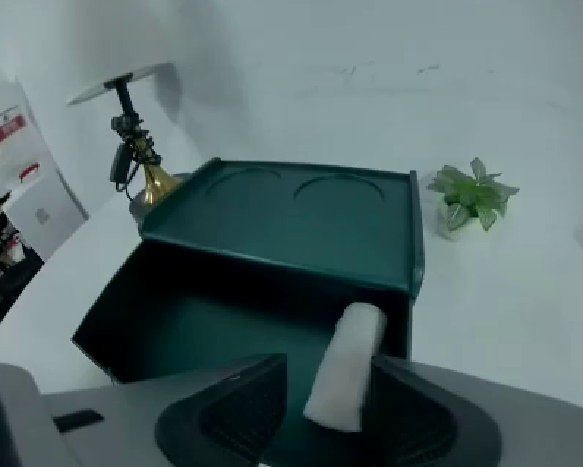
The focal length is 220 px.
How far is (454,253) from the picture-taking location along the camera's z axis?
0.210 m

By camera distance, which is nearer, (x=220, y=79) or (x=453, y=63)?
(x=453, y=63)

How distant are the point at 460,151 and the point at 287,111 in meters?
0.223

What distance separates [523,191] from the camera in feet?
0.615

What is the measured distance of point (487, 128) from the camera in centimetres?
17.8

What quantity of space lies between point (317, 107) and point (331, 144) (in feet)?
0.164

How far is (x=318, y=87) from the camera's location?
0.241 m

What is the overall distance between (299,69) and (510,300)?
1.202 ft

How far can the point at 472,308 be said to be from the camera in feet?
0.561

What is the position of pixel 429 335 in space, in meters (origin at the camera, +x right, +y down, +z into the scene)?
(0.125, 0.096, 0.166)

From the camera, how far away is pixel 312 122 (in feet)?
0.888

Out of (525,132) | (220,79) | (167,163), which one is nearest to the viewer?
(525,132)

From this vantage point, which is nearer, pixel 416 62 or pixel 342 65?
pixel 416 62

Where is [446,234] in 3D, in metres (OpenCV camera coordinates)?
(0.180, 0.000, 0.221)

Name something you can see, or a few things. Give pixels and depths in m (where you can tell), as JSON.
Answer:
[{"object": "open green box", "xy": [195, 314]}, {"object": "worktop", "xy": [526, 314], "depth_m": 0.149}, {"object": "white roll", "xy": [347, 349]}]

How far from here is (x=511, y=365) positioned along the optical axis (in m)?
0.125

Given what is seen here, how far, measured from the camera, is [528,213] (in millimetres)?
195

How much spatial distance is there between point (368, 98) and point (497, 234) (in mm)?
243
